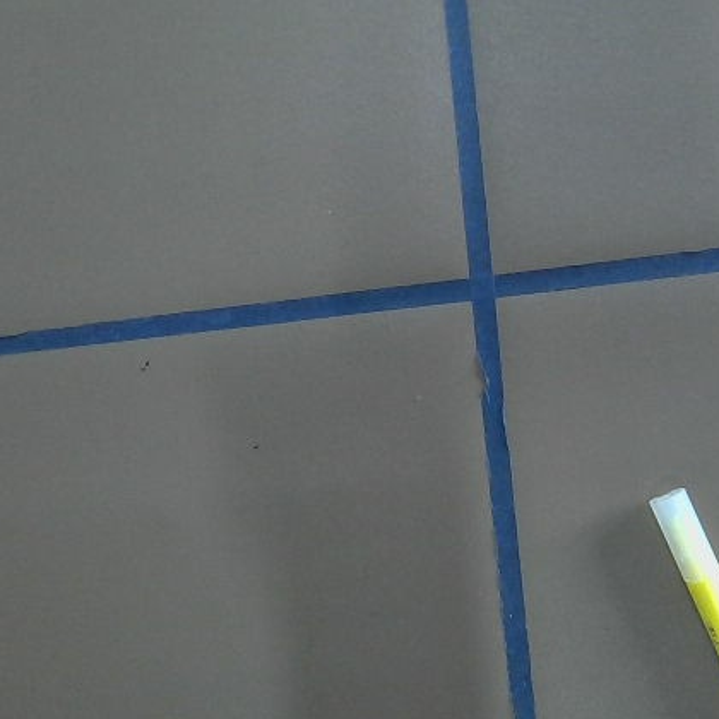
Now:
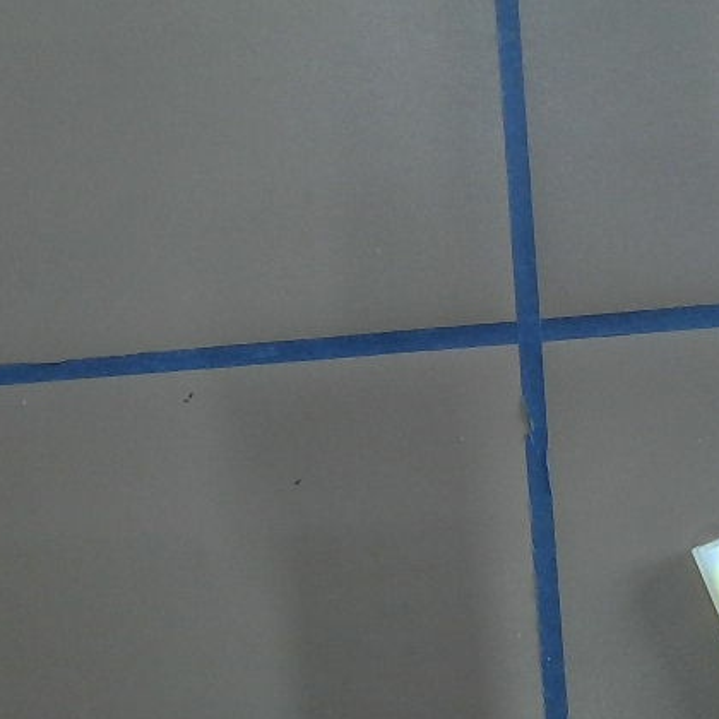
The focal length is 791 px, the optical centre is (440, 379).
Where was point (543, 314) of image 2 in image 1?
[495, 270]
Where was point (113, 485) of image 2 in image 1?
[73, 456]
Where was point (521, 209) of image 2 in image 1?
[471, 166]
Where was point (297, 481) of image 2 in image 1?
[255, 446]
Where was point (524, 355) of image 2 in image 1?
[478, 311]
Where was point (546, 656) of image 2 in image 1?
[508, 612]
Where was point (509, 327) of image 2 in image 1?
[461, 285]
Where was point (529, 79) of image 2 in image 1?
[476, 34]
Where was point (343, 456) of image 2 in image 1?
[300, 419]
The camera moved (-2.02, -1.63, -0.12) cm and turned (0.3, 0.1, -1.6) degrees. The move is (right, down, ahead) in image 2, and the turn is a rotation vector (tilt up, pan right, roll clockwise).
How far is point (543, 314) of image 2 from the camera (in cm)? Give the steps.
In image 1: (495, 270)
Lens distortion: small
Corrected for the turn = (495, 270) rotated by (-0.3, -0.1, 1.6) degrees = (497, 276)
Disparity in x = 497 - 543 = -46 px
Pixels from centre = 497 - 440 = 57 px
Depth = (focal length × move right - pixels from centre × move ahead) / disparity = (791 × (-2.02) - 57 × (-0.12)) / (-46) = (-1597.82 - (-6.84)) / (-46) = -1590.98 / (-46) = 34.6 cm
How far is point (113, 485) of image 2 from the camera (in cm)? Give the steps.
In image 1: (73, 456)
Lens distortion: small
Corrected for the turn = (73, 456) rotated by (-0.3, -0.1, 1.6) degrees = (69, 450)
Disparity in x = 69 - 113 = -44 px
Pixels from centre = 69 - 440 = -371 px
Depth = (focal length × move right - pixels from centre × move ahead) / disparity = (791 × (-2.02) - (-371) × (-0.12)) / (-44) = (-1597.82 - 44.52) / (-44) = -1642.34 / (-44) = 37.3 cm
